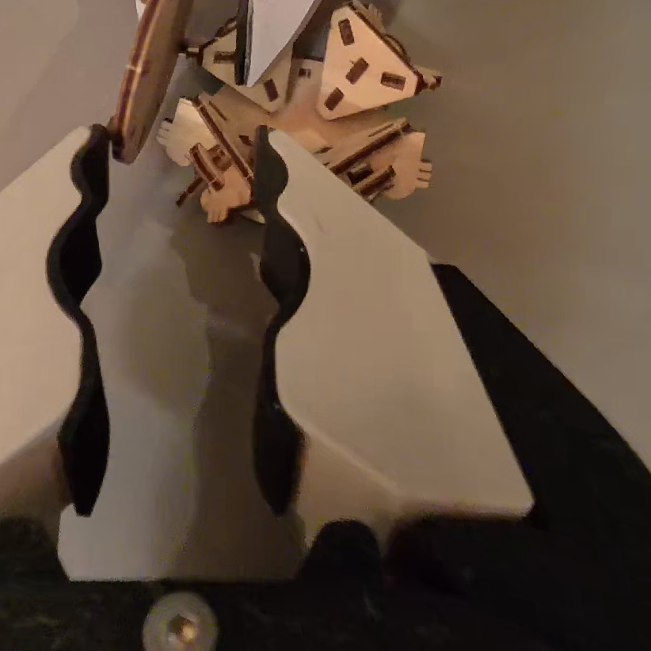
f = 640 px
whether the surface at (298, 21) is farther from the viewer than the surface at (208, 269)
(yes/no)
Answer:
No
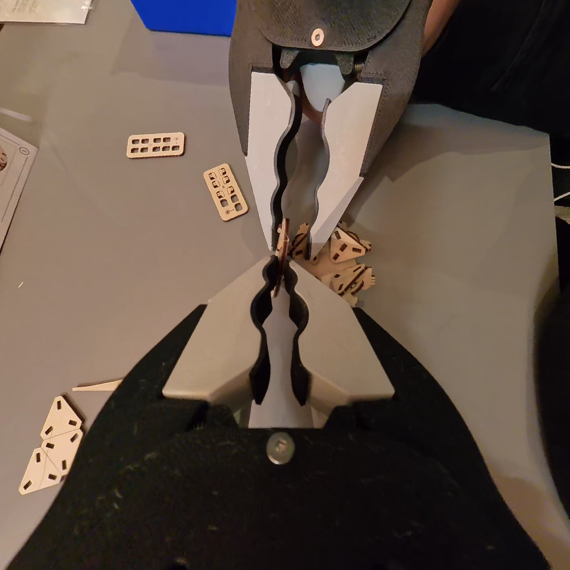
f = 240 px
whether the surface at (156, 275) is farther from the viewer than the surface at (69, 39)
(yes/no)
Answer:
No
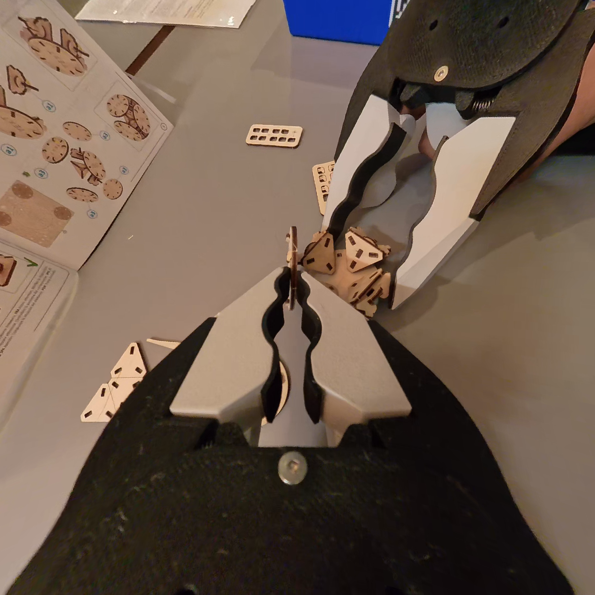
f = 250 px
whether the surface at (490, 402) is farther from the viewer than the surface at (498, 252)
(yes/no)
Answer:
No
